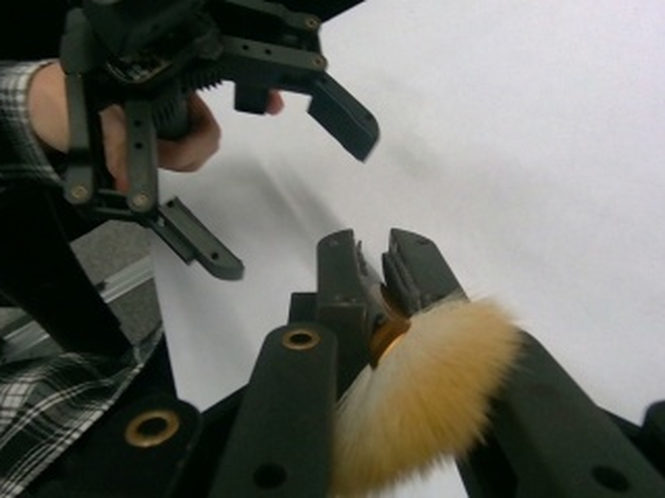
The camera is separated from point (183,291) by 11.8 in.
Along the camera's viewing axis, point (431,324) is 3.1 in out.
Relative to point (138,125), point (260,223) is further back by 5.3 in.
Point (489,451) and point (318,92) differ in depth, and the closer of them is point (489,451).
